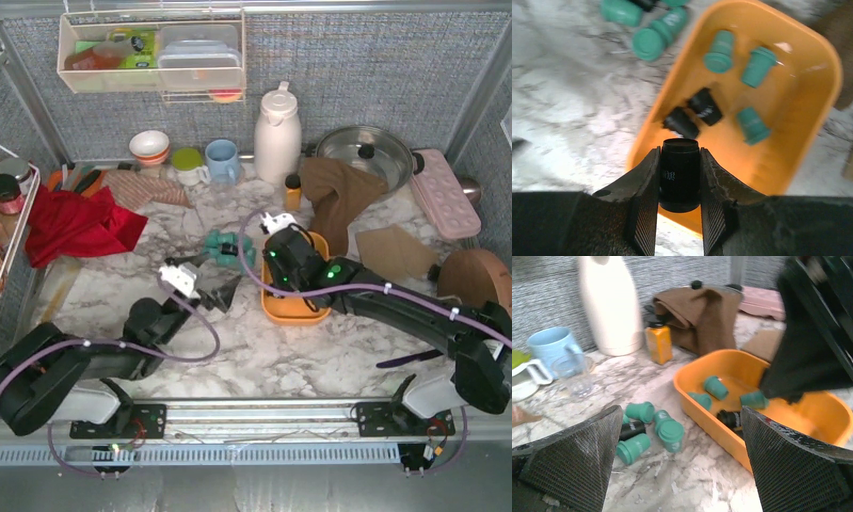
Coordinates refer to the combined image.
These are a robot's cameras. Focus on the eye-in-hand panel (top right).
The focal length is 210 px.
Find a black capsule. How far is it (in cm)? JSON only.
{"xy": [679, 174], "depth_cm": 12.5}
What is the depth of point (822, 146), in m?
0.29
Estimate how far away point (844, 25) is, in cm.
22.2
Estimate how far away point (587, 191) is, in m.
0.28
